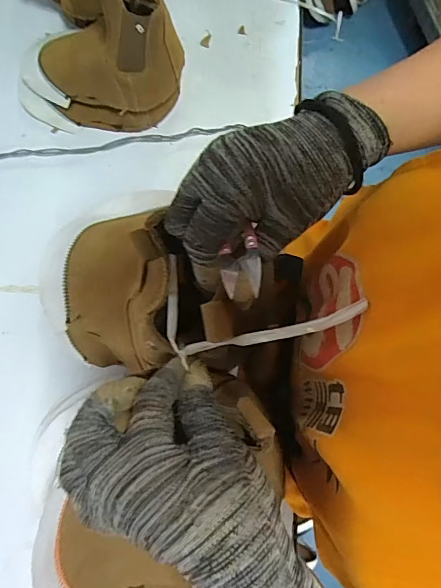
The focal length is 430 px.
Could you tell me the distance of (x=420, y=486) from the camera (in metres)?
0.194

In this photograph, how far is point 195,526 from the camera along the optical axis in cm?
20.8

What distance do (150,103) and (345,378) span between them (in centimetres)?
52.4

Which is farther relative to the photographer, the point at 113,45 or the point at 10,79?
the point at 10,79

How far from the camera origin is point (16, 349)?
24.29 inches

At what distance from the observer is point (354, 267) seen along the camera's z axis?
0.261m

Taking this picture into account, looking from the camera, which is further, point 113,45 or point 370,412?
point 113,45

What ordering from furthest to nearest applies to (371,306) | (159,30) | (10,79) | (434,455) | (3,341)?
(10,79) > (3,341) > (159,30) > (371,306) > (434,455)

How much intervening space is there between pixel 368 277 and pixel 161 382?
5.31 inches

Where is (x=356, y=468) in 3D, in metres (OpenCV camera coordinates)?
(0.072, 0.092, 0.226)

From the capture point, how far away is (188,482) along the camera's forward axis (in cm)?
21.6

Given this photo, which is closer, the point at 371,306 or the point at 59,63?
the point at 371,306

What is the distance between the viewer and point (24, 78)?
66.1 cm

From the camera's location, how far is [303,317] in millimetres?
314

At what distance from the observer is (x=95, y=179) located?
66.5 cm

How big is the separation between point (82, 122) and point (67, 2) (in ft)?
0.550

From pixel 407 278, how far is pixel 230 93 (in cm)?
56.7

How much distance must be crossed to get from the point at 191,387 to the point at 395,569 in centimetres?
13.6

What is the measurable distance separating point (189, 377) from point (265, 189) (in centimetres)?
12.1

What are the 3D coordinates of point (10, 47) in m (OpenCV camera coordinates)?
(-0.345, -0.404, 0.708)

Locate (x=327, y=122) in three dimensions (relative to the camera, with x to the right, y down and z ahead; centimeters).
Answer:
(6.4, -10.3, 25.3)

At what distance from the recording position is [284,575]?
0.701 ft

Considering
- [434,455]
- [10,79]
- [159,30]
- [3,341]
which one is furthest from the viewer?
[10,79]
